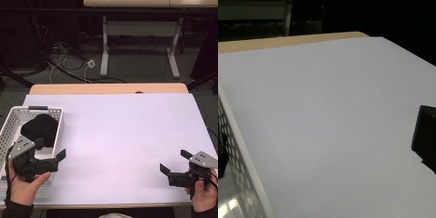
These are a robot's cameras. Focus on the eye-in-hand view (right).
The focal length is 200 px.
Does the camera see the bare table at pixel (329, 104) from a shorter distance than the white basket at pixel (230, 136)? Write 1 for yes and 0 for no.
0
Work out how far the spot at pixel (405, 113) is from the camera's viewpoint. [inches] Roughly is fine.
16 in
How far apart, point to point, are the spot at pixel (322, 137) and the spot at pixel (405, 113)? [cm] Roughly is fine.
19 cm
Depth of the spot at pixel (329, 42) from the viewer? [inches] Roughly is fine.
22 in
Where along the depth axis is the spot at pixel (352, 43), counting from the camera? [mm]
599 mm
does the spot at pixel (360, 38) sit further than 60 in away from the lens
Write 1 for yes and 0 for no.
0
